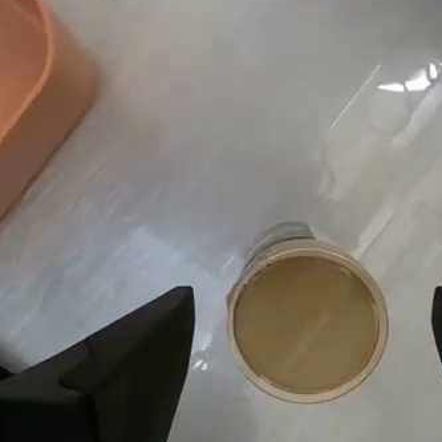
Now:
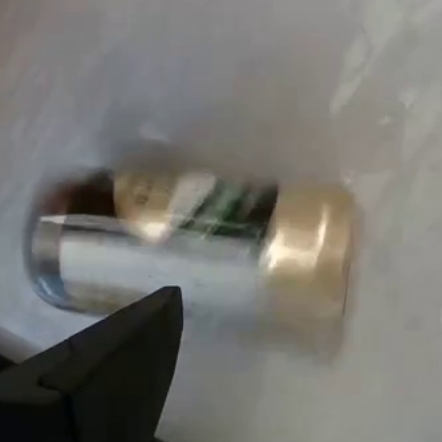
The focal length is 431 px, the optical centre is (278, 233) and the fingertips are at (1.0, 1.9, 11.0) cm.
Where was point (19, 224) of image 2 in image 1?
[78, 279]
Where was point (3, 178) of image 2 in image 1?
[73, 243]
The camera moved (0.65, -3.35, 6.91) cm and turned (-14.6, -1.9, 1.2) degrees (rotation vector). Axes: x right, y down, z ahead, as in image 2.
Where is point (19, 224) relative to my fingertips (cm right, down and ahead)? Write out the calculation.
Match in image 1: (78, 279)
Lens distortion: small
Without the rotation = (78, 279) rotated by (14.6, 1.9, -1.2) degrees = (94, 173)
Disparity in x = 94 - 19 = 75 px
Pixels from centre = 94 - 278 = -184 px
Depth = (focal length * move right - pixels from centre * move ahead) / disparity = (431 * 0.65 - (-184) * 6.91) / 75 = (280.15 - (-1271.44)) / 75 = 1551.59 / 75 = 20.7 cm
Right of the camera ≈ -12.6 cm
Down from the camera ≈ -0.4 cm
From the fingertips = (right, down, depth) - fingertips = (-12.6, -0.4, 20.7) - (1.0, 1.9, 11.0) = (-13.6, -2.3, 9.7) cm
Between the fingers? no
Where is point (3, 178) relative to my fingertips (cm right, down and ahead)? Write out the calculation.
Match in image 1: (73, 243)
Lens distortion: small
Without the rotation = (73, 243) rotated by (14.6, 1.9, -1.2) degrees = (84, 136)
Disparity in x = 84 - 3 = 81 px
Pixels from centre = 84 - 278 = -194 px
Depth = (focal length * move right - pixels from centre * move ahead) / disparity = (431 * 0.65 - (-194) * 6.91) / 81 = (280.15 - (-1340.54)) / 81 = 1620.69 / 81 = 20.0 cm
Right of the camera = (x - centre x) * depth / focal length = (3 - 278) * 20.0 / 431 = -12.8 cm
Down from the camera = (y - centre y) * depth / focal length = (178 - 233) * 20.0 / 431 = -2.6 cm
From the fingertips = (right, down, depth) - fingertips = (-12.8, -2.6, 20.0) - (1.0, 1.9, 11.0) = (-13.8, -4.5, 9.0) cm
Between the fingers? no
